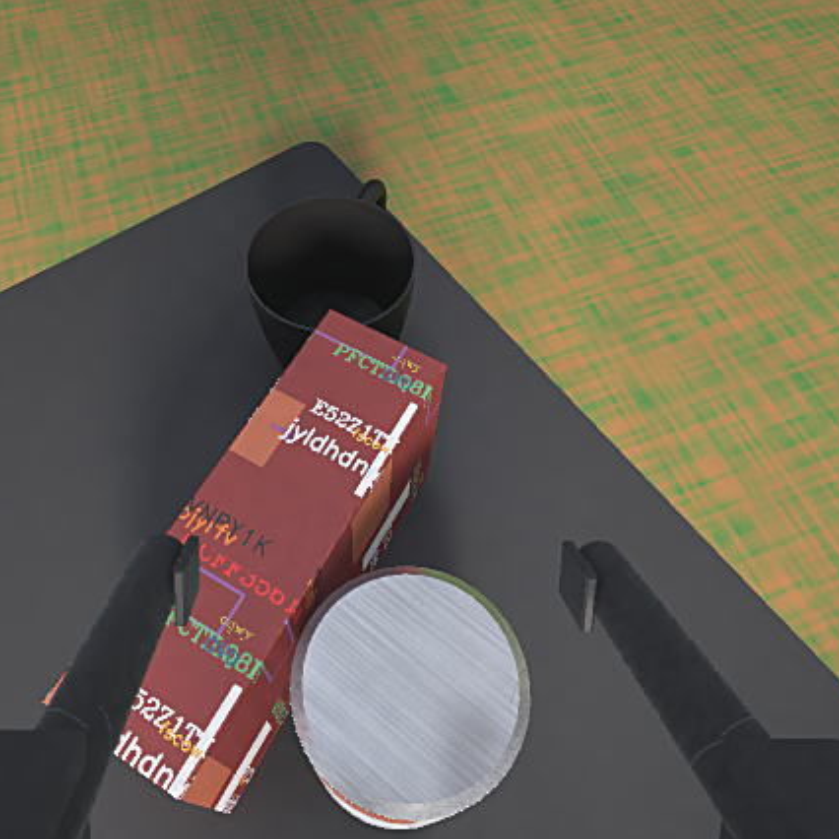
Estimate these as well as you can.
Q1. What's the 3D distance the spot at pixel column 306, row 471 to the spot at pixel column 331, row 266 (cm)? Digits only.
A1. 18.3

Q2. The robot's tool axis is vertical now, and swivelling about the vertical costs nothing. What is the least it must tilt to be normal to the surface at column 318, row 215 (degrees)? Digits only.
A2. 87

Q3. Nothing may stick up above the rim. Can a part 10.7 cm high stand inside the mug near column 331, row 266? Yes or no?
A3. No

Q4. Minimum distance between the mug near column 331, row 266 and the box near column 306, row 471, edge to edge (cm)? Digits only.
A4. 1.4

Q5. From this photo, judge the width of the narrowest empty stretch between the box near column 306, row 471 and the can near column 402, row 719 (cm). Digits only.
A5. 0.5

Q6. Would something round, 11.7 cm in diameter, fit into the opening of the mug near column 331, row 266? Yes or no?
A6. No

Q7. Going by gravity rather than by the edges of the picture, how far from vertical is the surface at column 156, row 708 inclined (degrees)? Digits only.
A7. 90

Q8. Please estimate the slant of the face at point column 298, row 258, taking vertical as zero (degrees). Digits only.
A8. 7

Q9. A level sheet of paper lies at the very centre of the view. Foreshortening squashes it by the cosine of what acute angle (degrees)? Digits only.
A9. 28

